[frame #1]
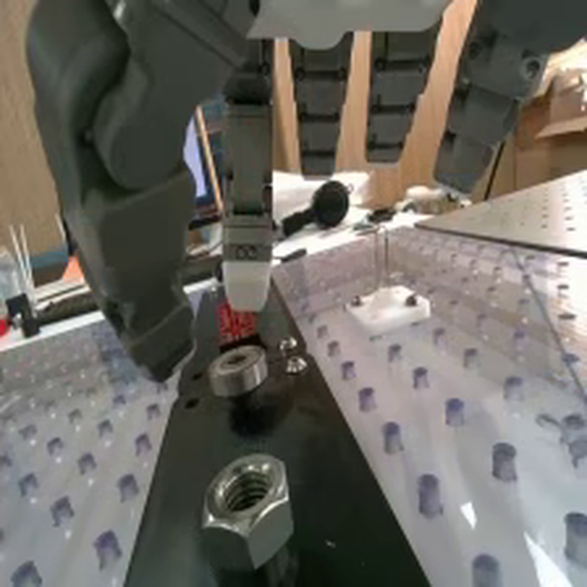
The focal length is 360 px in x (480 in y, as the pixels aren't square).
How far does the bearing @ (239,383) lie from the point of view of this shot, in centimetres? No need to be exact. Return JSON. {"result_cm": 14}
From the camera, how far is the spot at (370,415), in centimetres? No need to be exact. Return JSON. {"result_cm": 14}
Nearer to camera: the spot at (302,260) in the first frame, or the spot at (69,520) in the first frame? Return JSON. {"result": "spot at (69,520) in the first frame"}
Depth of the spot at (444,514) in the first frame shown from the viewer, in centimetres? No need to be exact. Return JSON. {"result_cm": 9}
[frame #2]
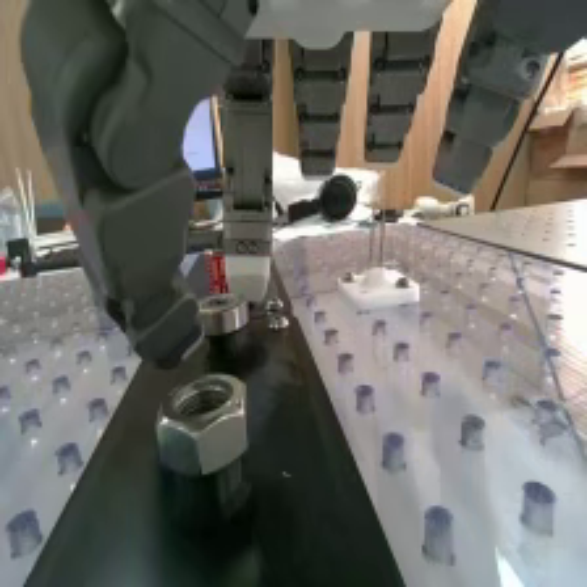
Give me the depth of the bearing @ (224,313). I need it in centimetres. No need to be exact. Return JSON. {"result_cm": 14}
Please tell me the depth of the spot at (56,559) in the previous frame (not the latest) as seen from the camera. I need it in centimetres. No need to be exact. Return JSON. {"result_cm": 11}
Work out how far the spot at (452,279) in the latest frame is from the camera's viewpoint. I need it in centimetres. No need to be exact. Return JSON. {"result_cm": 23}
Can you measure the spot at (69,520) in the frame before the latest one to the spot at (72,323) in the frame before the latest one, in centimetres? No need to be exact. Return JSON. {"result_cm": 74}
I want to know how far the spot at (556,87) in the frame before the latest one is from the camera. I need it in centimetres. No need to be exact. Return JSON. {"result_cm": 252}
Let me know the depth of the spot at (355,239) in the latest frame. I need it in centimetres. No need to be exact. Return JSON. {"result_cm": 38}
